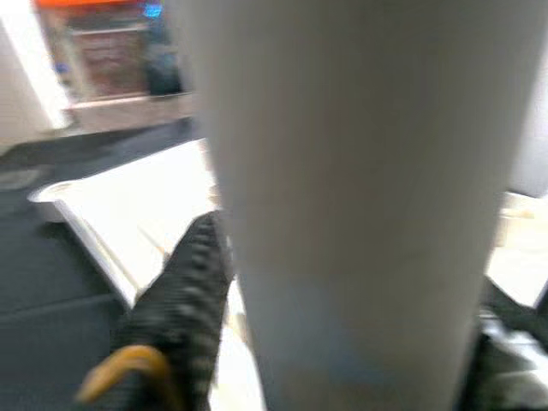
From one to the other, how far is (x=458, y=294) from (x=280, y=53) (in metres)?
0.049

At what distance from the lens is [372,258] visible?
0.055 metres

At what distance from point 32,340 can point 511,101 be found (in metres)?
0.314

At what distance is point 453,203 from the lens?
0.050m

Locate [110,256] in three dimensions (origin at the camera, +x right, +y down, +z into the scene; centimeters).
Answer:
(-14.0, 4.6, 28.8)

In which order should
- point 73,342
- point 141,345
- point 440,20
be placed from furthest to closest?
point 73,342 > point 141,345 > point 440,20

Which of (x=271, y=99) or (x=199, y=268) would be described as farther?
(x=199, y=268)

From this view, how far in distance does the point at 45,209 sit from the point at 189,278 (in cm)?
37.2

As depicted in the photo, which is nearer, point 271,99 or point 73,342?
point 271,99

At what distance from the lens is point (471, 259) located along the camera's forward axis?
0.184 feet

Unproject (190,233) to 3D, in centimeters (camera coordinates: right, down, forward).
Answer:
(-2.1, 0.8, 8.4)

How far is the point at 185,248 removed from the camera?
7.8cm

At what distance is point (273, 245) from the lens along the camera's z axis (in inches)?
2.30

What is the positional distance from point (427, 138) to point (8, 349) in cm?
31.4

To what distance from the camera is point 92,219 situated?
0.337m

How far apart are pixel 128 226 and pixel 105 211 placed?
0.044 metres

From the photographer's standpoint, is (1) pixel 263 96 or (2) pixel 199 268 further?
(2) pixel 199 268

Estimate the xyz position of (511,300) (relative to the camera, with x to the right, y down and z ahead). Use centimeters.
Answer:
(4.6, 1.9, 6.7)

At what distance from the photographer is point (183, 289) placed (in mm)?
68

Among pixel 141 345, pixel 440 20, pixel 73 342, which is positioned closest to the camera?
pixel 440 20

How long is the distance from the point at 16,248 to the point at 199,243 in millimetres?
362

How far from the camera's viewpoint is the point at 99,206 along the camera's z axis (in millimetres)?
360

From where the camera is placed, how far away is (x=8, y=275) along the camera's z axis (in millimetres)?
313
